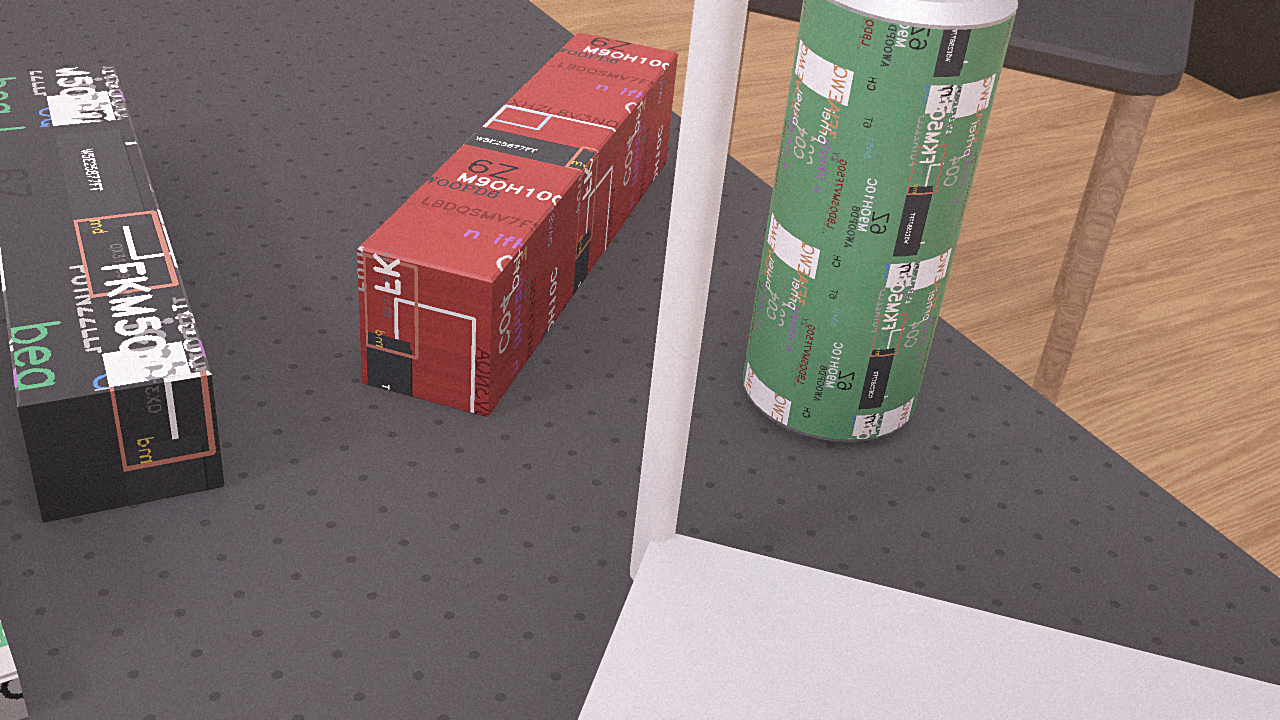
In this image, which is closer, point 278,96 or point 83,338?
point 83,338

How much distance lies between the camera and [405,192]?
0.50 meters

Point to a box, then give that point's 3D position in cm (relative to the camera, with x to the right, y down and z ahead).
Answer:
[96, 304], at (-14.3, -1.5, 35.6)

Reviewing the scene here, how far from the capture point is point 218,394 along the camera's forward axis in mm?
391

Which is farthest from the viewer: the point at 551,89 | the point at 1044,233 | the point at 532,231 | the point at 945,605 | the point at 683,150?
the point at 1044,233

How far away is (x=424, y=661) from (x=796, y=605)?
8.8 centimetres

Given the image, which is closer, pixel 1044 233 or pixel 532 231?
pixel 532 231

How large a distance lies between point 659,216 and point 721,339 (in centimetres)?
8.1

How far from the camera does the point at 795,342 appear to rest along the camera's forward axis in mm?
379

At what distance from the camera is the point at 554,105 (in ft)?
1.51

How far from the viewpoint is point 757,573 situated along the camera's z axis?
32.7 centimetres

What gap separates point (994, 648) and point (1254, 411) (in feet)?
4.61

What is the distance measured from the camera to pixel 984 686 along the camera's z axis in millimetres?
304

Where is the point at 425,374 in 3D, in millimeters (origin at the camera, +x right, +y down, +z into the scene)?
(-62, 4, 390)

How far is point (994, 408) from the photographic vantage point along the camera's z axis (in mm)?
419

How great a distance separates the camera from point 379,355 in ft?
1.29

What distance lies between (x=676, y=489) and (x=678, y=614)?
0.03m

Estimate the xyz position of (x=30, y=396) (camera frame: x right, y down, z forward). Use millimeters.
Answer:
(-145, 9, 322)
